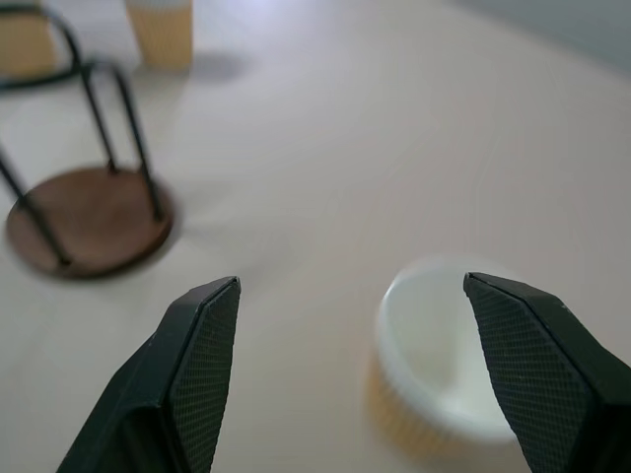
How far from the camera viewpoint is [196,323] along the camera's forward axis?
7.4cm

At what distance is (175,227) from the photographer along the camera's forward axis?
278 mm

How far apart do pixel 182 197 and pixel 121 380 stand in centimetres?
24.9

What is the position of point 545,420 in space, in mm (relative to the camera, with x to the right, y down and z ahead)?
(42, 33, 69)

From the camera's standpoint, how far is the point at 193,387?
0.067 m

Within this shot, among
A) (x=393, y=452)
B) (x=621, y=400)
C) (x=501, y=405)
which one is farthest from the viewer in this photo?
(x=393, y=452)

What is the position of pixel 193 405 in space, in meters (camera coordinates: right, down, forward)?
(-0.021, 0.029, 0.067)

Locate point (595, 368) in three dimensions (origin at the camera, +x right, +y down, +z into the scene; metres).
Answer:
(0.046, 0.021, 0.062)

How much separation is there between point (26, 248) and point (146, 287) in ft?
0.267

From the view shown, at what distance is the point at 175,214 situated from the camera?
285 millimetres

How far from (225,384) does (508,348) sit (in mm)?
62

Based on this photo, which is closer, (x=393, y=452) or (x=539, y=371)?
(x=539, y=371)

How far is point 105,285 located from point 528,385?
240 mm

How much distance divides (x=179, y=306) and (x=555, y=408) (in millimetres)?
72

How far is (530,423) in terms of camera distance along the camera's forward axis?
7.3 centimetres

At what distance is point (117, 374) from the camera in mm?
64

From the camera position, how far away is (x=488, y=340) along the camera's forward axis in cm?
9.3

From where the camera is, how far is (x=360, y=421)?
19.1 centimetres

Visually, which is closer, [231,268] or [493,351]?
[493,351]

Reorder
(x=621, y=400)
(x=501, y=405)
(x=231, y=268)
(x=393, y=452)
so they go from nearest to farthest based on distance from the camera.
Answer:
(x=621, y=400) < (x=501, y=405) < (x=393, y=452) < (x=231, y=268)

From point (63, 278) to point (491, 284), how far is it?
0.249 metres

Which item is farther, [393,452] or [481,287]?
[393,452]

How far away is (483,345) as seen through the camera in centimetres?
9.5
